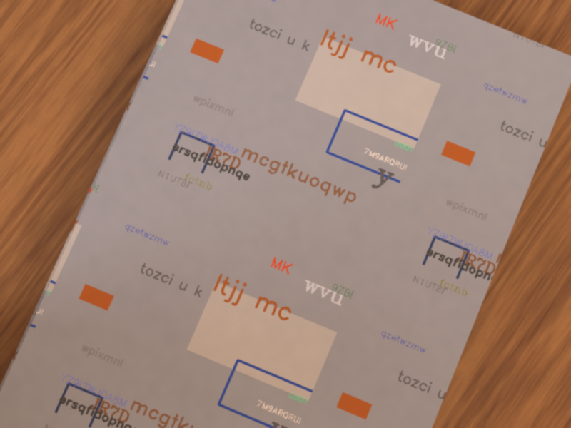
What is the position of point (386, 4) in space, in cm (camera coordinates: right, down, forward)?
(3.5, -7.2, 59.6)

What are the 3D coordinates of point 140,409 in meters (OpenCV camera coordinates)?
(-0.048, 0.064, 0.567)

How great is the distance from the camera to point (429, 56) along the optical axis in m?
0.592

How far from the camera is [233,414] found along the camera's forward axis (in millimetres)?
567

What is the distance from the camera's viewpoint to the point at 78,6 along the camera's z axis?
61.6 cm

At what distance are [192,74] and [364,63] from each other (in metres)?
0.059

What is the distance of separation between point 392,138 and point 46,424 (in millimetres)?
150

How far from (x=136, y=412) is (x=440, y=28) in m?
0.167

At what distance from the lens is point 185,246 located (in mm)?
578

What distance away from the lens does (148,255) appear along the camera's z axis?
0.577m

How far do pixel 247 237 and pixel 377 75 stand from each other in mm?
72

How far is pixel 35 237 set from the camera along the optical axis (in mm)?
599

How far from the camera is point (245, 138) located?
0.586 meters

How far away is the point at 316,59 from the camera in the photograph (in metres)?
0.592

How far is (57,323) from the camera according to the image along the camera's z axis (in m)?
0.572

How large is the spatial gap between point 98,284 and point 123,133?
0.173 feet

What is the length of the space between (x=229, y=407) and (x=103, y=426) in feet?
0.136

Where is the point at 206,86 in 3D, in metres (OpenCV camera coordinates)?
(-0.027, -0.043, 0.589)
